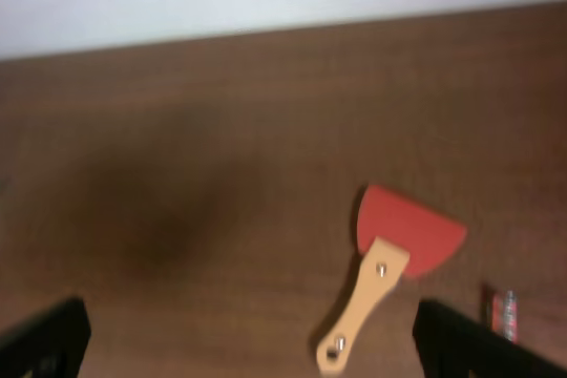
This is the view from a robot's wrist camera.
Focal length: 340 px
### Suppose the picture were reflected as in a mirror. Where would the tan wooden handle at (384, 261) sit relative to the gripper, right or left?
left

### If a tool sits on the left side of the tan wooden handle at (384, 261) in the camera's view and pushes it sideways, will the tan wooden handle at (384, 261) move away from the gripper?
yes

